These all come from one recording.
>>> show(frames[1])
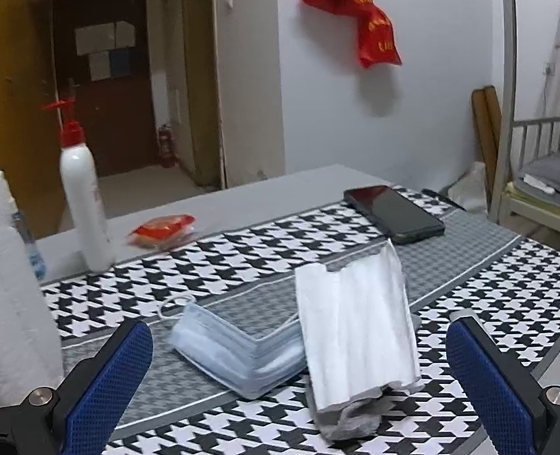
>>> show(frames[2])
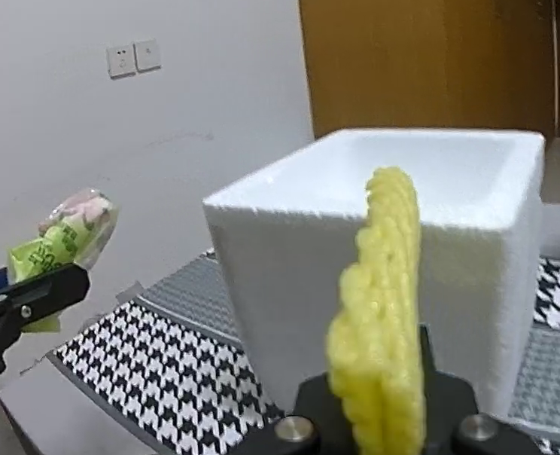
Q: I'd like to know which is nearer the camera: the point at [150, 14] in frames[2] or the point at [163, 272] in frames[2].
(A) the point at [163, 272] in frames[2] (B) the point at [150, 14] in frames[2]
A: (B) the point at [150, 14] in frames[2]
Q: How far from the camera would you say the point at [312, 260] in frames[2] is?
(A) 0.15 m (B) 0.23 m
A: (B) 0.23 m
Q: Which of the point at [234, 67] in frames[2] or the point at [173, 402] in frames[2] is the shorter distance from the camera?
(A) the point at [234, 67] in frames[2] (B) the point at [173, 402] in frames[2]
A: (B) the point at [173, 402] in frames[2]
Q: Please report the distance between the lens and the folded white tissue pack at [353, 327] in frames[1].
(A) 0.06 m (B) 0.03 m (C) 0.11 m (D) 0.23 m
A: (D) 0.23 m
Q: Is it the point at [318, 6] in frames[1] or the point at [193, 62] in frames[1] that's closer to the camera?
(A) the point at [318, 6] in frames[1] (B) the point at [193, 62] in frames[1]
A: (A) the point at [318, 6] in frames[1]
